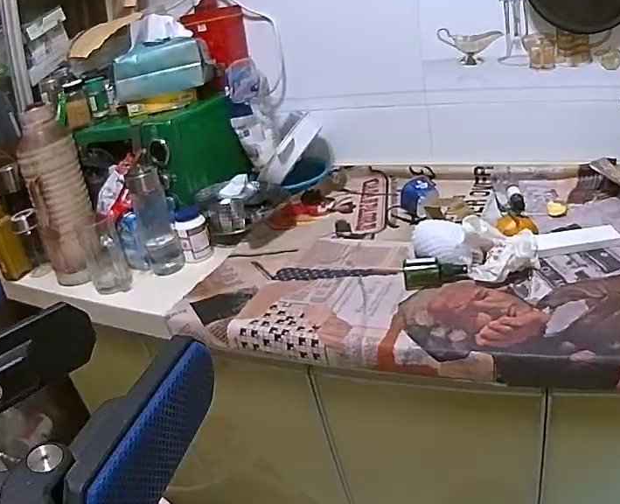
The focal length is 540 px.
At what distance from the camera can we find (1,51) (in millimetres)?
1088

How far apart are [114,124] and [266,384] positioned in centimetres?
61.1

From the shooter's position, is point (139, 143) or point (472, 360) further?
point (139, 143)

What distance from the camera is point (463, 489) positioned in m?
0.775

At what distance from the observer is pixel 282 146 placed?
1043mm

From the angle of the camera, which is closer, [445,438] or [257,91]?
[445,438]

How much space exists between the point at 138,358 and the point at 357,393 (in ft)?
1.398

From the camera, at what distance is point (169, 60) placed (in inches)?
40.16

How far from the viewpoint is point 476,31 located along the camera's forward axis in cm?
94.0

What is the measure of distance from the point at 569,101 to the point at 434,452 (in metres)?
0.699

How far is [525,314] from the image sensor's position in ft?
2.123

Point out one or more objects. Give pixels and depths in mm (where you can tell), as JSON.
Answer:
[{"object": "pale countertop", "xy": [52, 290]}, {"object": "small dark green glass bottle", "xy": [436, 272]}, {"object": "crumpled white paper wad", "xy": [508, 256], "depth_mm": 699}, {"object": "printed newspaper sheet", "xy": [449, 316], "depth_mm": 685}]

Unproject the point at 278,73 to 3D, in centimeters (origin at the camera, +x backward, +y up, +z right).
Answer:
(-116.8, 39.8, -8.1)

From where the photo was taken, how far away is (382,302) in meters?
0.747

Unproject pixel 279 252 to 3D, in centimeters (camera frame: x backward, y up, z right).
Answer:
(-95.0, -0.1, -5.4)

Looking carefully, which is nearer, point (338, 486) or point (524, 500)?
point (524, 500)

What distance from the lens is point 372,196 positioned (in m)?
1.098

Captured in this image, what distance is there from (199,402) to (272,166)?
971 millimetres
